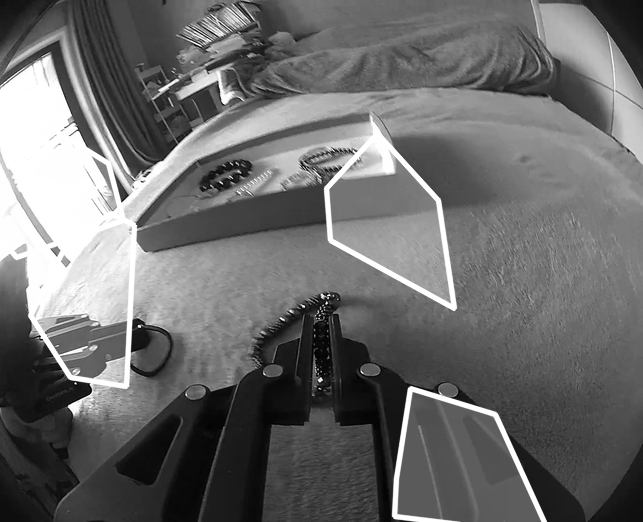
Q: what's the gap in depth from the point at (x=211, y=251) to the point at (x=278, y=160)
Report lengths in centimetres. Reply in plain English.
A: About 10.9 cm.
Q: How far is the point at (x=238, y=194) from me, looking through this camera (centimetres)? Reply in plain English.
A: It's 27.7 cm away.
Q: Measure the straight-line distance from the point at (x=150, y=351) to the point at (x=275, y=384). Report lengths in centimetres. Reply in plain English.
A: 14.0 cm or so.
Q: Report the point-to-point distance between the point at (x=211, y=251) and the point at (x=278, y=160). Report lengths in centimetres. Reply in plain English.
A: It comes to 17.7 cm.
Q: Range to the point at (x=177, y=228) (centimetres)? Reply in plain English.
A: Maybe 21.3 cm.
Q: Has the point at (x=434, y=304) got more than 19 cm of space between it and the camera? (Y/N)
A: N.
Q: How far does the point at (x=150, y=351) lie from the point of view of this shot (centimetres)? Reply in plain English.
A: Maybe 14.8 cm.
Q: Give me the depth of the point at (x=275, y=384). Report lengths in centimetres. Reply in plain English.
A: Depth: 7.1 cm.
